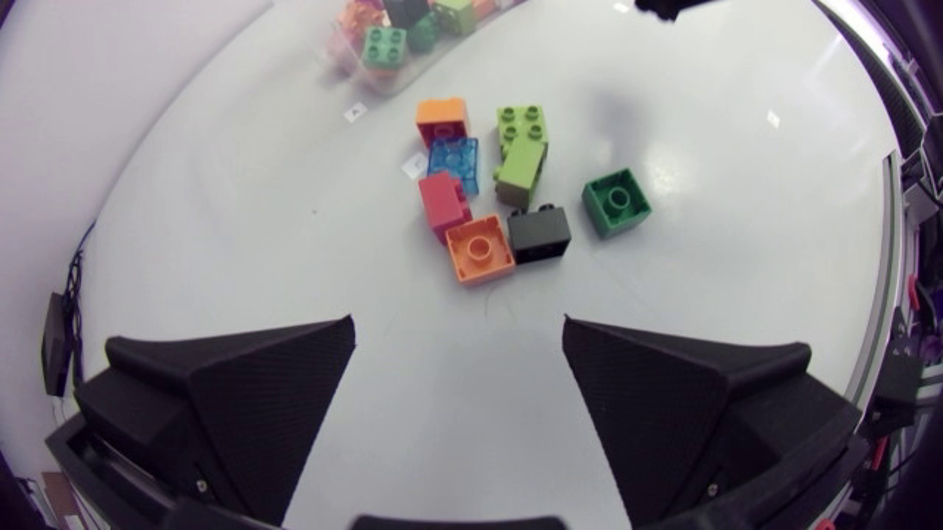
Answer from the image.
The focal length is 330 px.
After applying np.flipud to the image, which would appear lower, the blue brick at (453, 153) or the green brick at (385, 39)?
Answer:
the green brick
If you read the image row by row starting at the top edge, which of the blue brick at (453, 153) or the green brick at (385, 39) comes up first?
Answer:
the green brick
